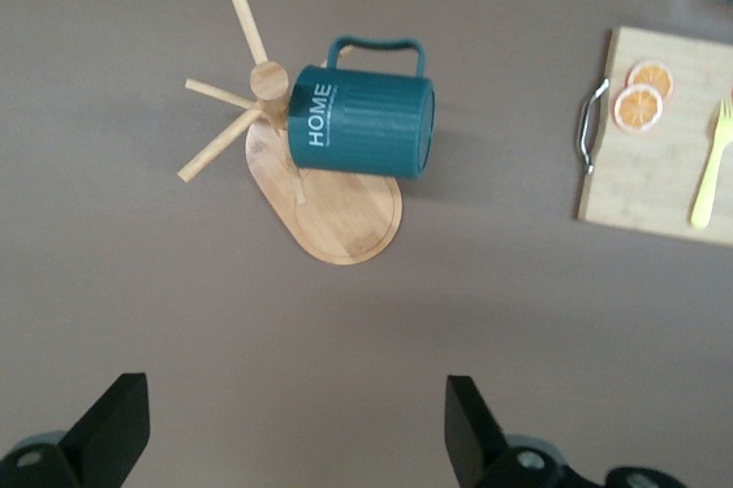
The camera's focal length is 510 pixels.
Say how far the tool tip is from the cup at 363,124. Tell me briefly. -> The separation between the fingertips and the cup at 363,124 measures 9.2 inches.
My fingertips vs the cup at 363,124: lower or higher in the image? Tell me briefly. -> The fingertips are lower in the image.
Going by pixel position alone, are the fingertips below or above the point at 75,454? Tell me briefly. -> In the image, the fingertips are above the point at 75,454.
